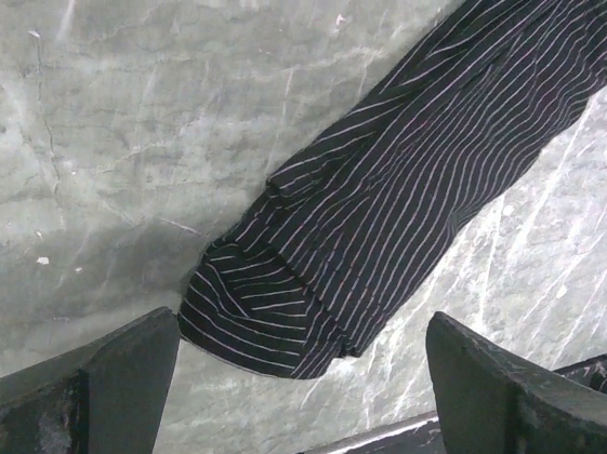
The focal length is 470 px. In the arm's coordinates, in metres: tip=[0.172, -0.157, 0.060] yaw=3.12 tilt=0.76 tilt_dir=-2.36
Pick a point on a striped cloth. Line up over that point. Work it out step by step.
Striped cloth: pixel (302, 281)
Spot straight below the gripper: (246, 274)
Offset right in the picture ≈ 0.020 m
Offset up in the picture ≈ -0.005 m
Picture right, in the arm's axes = (cos(yaw), sin(yaw)) = (cos(3.12), sin(3.12)) = (-1.000, 0.022)
Picture up, in the arm's axes = (-sin(yaw), cos(yaw)) = (-0.022, -1.000)
Move = offset right × picture right + offset up × picture up = 0.020 × (-1.000, 0.022) + (-0.005) × (-0.022, -1.000) = (-0.020, 0.005) m
New position = tip + move = (0.172, -0.157) + (-0.020, 0.005) = (0.152, -0.152) m
Distance to move = √((-0.020)² + 0.005²) = 0.021 m
Lined up already (within 0.02 m)? 0.021 ≥ 0.02, so no
